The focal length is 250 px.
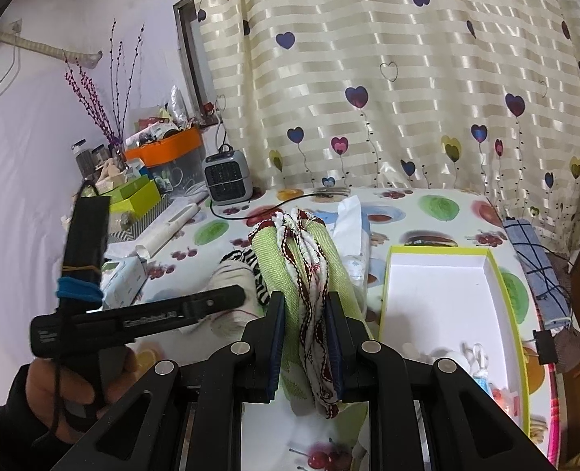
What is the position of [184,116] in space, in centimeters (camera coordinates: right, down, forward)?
(-38.7, -43.1, 77.8)

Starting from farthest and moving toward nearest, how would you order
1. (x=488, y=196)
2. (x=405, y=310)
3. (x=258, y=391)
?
(x=488, y=196)
(x=405, y=310)
(x=258, y=391)

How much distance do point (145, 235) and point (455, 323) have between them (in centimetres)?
71.7

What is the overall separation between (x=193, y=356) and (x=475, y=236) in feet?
1.514

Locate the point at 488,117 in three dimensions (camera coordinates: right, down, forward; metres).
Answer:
(0.489, -0.298, 0.422)

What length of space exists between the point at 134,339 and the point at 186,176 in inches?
32.31

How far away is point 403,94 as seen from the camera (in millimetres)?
501

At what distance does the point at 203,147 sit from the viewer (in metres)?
0.869

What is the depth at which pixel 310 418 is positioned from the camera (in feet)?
0.613

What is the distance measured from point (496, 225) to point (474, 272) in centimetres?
15.2

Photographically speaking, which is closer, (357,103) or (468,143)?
(468,143)

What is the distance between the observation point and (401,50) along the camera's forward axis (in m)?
0.435

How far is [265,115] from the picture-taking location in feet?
2.147

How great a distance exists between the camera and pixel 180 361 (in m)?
0.265

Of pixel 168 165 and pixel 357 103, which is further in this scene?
pixel 168 165

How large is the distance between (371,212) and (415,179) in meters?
0.255

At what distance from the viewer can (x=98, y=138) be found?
0.919 metres

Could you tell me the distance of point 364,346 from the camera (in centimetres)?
7.5

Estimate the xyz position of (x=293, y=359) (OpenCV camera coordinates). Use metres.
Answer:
(0.001, 0.058, 0.107)

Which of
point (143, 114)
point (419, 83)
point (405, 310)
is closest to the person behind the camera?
point (405, 310)

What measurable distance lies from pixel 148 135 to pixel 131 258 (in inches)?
21.07

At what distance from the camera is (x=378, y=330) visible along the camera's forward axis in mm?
255

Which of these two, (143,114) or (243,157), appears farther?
(143,114)
